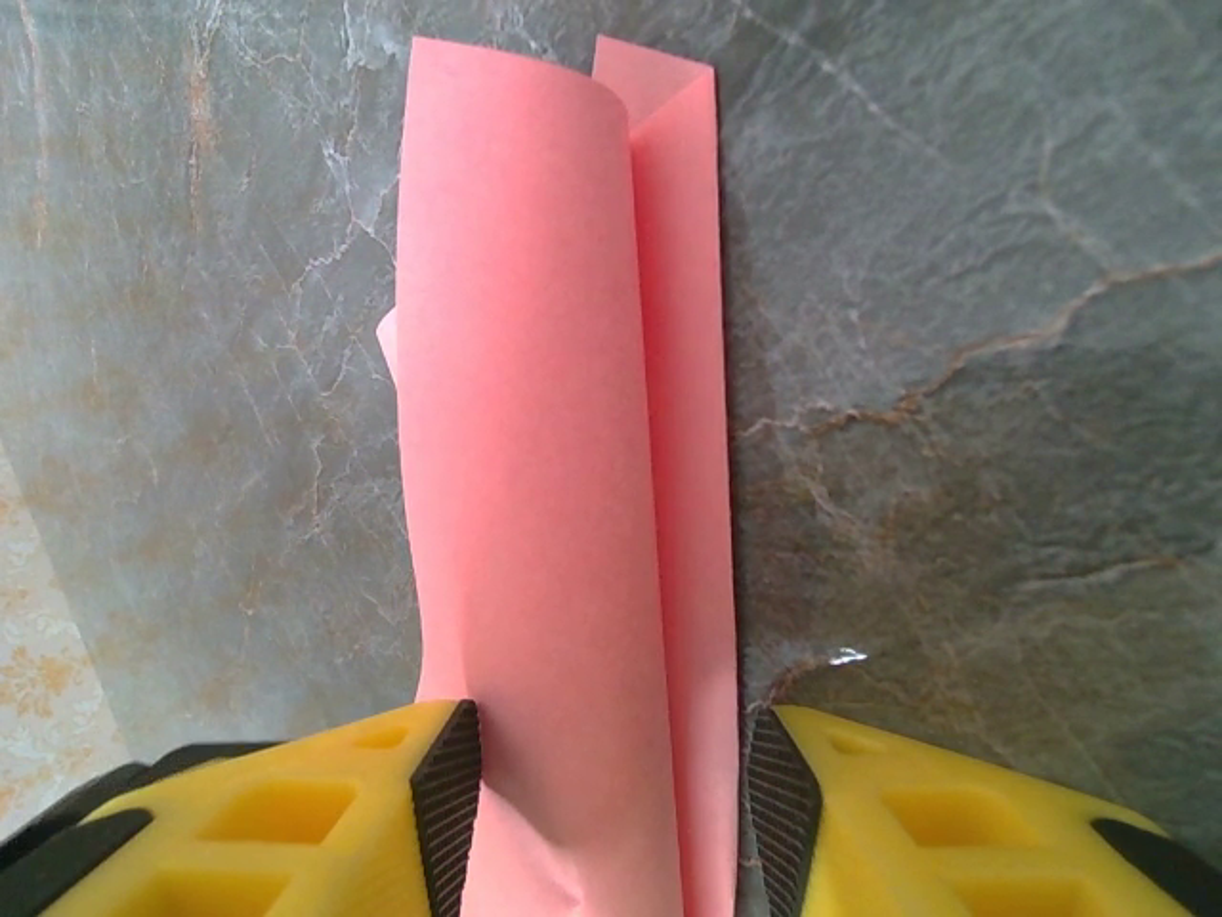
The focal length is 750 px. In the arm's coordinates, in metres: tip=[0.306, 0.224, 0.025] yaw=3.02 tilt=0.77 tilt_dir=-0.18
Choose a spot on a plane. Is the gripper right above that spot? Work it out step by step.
Plane: at (554, 478)
Where the gripper would land: (621, 733)
Offset right in the image ≈ -0.007 m
Offset up in the image ≈ 0.034 m
Image right, in the arm's axes = (cos(yaw), sin(yaw)) = (cos(3.02), sin(3.02)) = (-0.993, 0.121)
Image up, in the arm's axes = (-sin(yaw), cos(yaw)) = (-0.121, -0.993)
Move = offset right · image right + offset up · image up = -0.007 · (-0.993, 0.121) + 0.034 · (-0.121, -0.993) = (0.003, -0.035) m
Goal = tip + move = (0.306, 0.224) + (0.003, -0.035) = (0.309, 0.189) m
Length of the move = √(0.003² + (-0.035)²) = 0.035 m
Lined up (within 0.02 m)? 0.035 ≥ 0.02, so no
